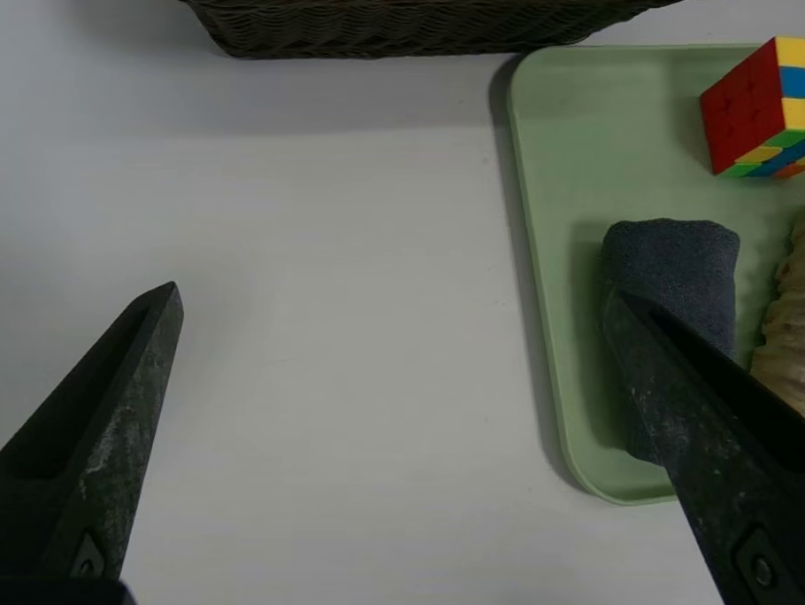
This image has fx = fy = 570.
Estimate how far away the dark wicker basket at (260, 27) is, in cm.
32.0
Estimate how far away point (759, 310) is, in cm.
33.5
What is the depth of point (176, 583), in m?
0.276
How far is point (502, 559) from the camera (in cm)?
29.5
